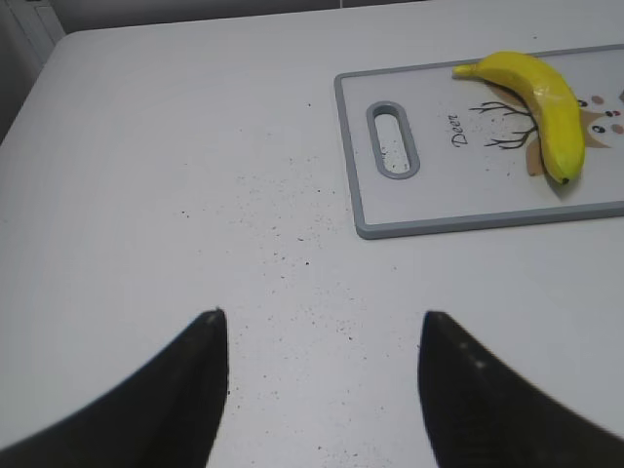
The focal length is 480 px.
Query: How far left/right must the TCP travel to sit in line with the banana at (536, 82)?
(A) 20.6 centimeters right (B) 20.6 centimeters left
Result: (A) 20.6 centimeters right
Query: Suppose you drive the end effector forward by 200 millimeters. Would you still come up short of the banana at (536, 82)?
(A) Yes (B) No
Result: (A) Yes
